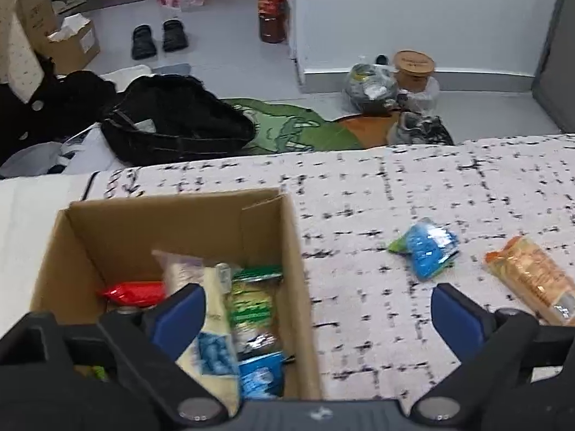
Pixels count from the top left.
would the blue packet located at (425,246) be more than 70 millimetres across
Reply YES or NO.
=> NO.
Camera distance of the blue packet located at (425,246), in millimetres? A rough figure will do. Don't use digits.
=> Three hundred seventeen millimetres.
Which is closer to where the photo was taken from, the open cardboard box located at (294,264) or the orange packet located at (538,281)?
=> The open cardboard box.
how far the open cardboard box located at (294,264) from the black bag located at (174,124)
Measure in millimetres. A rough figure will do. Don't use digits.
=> Eight hundred thirteen millimetres.
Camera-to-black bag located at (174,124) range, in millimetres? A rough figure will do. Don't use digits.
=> Nine hundred twenty-nine millimetres.
